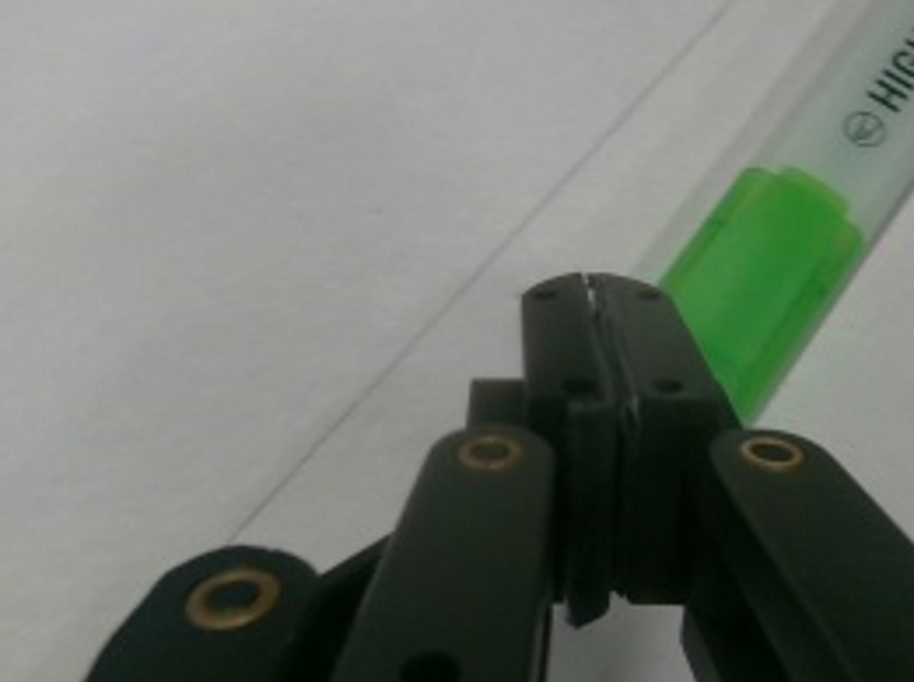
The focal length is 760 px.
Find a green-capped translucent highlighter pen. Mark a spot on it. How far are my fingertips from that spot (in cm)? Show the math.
Where the fingertips would meet: at (569, 380), depth ≈ 10.8 cm
Green-capped translucent highlighter pen: at (768, 257), depth ≈ 11.9 cm
Forward = object depth − fingertip depth = 11.9 − 10.8 = 1.1 cm
Right of the fingertips ≈ 3.2 cm
Down from the fingertips ≈ -2.0 cm
Total distance = √(forward² + right² + down²) = √(1.1² + 3.2² + (-2.0)²) = 3.9 cm
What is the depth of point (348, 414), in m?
0.124
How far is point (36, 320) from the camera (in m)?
0.127
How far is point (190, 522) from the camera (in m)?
0.119
